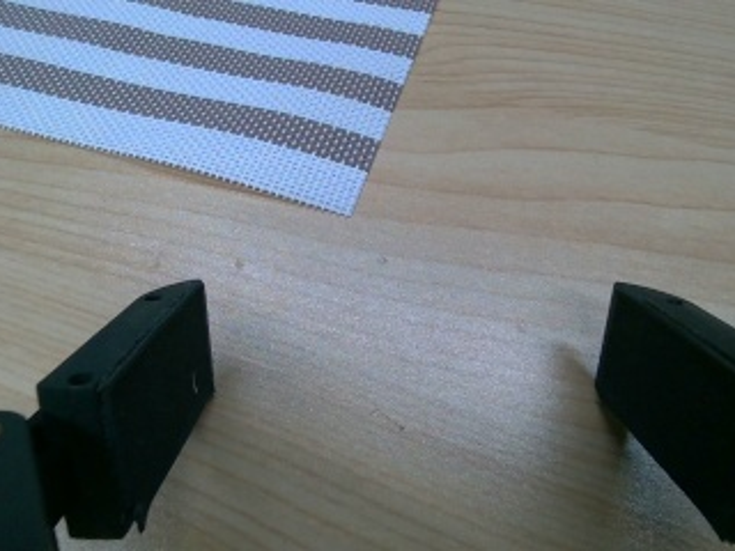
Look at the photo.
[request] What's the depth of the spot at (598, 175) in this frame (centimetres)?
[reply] 13.0cm
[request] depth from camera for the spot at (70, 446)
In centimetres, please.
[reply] 6.0cm
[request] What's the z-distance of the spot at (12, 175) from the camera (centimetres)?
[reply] 12.7cm
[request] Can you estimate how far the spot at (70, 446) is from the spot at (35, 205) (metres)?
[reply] 0.088m
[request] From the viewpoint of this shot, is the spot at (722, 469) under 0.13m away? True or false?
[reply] true
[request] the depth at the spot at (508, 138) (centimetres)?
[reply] 13.5cm
